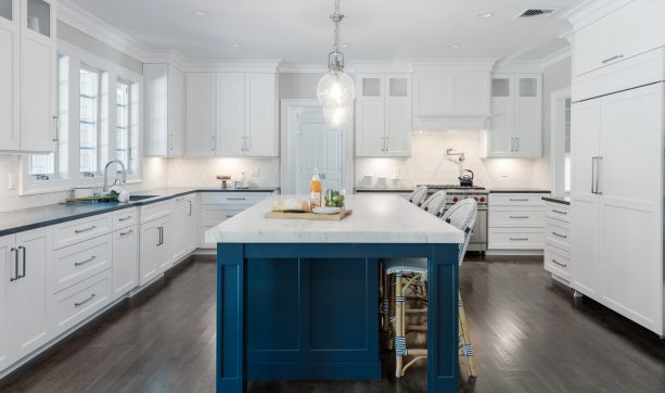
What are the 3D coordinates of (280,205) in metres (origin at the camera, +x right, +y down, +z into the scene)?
(-0.34, 0.06, 3.29)

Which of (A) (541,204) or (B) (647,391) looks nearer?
(B) (647,391)

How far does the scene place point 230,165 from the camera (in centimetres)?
747

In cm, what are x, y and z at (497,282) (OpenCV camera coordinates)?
(178, 93, 540)

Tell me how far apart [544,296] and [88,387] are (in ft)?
13.0

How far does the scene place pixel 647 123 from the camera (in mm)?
3637

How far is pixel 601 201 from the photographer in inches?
167

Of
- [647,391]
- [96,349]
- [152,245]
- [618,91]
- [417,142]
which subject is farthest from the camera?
[417,142]

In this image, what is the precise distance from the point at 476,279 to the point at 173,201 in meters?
3.57

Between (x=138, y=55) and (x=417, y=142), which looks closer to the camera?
(x=138, y=55)

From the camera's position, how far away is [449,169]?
758 cm

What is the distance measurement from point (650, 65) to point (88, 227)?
4297mm

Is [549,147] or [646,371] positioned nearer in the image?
[646,371]

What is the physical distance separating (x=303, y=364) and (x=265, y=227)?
90 cm

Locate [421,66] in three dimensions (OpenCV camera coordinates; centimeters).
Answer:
(125, -182, 704)

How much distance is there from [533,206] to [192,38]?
16.3ft

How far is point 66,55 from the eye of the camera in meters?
4.57

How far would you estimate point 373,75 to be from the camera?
7.18 metres

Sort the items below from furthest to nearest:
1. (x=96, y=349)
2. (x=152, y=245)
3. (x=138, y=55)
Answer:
(x=138, y=55)
(x=152, y=245)
(x=96, y=349)

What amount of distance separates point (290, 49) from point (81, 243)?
377cm

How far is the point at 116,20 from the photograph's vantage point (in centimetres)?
510

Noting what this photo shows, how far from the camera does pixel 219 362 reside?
2.51m

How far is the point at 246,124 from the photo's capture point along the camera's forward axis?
7.12m
